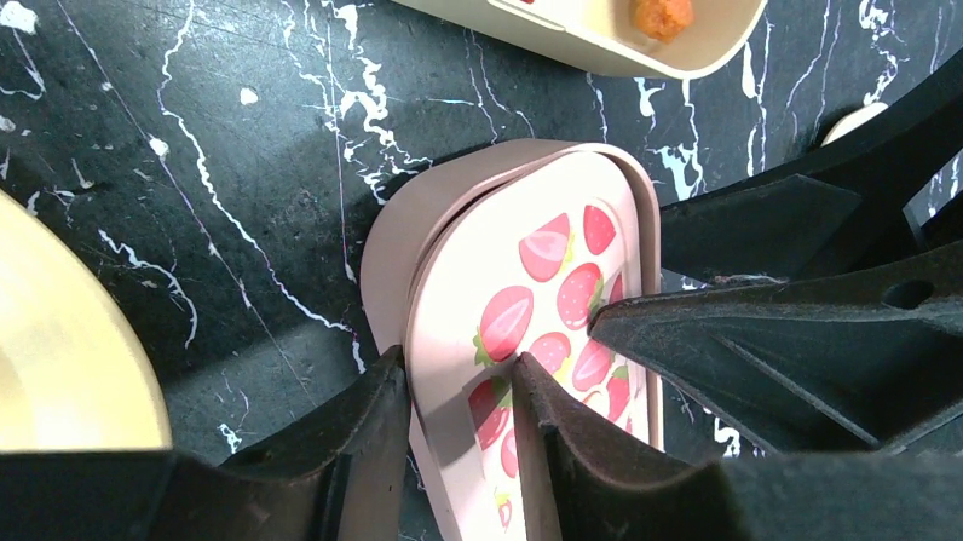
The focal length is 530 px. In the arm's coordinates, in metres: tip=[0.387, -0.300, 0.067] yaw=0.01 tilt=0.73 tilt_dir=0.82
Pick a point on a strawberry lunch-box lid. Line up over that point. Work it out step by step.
Strawberry lunch-box lid: pixel (514, 235)
Spot straight below the gripper: (460, 357)
Offset right in the picture ≈ 0.013 m
Offset up in the picture ≈ 0.035 m
Picture right, in the arm's axes = (cos(yaw), sin(yaw)) = (cos(0.01), sin(0.01)) = (1.000, 0.010)
Picture up, in the arm's axes = (-sin(yaw), cos(yaw)) = (-0.010, 1.000)
Move = offset right × picture right + offset up × picture up = 0.013 × (1.000, 0.010) + 0.035 × (-0.010, 1.000) = (0.013, 0.035) m
Target = tip + move = (0.387, -0.300) + (0.013, 0.035) = (0.400, -0.265) m
Distance to move = √(0.013² + 0.035²) = 0.037 m
Lined up to begin with (within 0.02 m)? 0.037 ≥ 0.02, so no
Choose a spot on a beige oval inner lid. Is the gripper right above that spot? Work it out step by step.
Beige oval inner lid: pixel (62, 392)
Spot straight below the gripper: (460, 357)
Offset right in the picture ≈ -0.097 m
Offset up in the picture ≈ -0.002 m
Picture right, in the arm's axes = (cos(yaw), sin(yaw)) = (cos(0.01), sin(0.01)) = (1.000, 0.010)
Picture up, in the arm's axes = (-sin(yaw), cos(yaw)) = (-0.010, 1.000)
Move = offset right × picture right + offset up × picture up = -0.097 × (1.000, 0.010) + (-0.002) × (-0.010, 1.000) = (-0.097, -0.003) m
Target = tip + move = (0.387, -0.300) + (-0.097, -0.003) = (0.290, -0.303) m
Distance to move = √((-0.097)² + (-0.003)²) = 0.097 m
Lined up (within 0.02 m)? 0.097 ≥ 0.02, so no
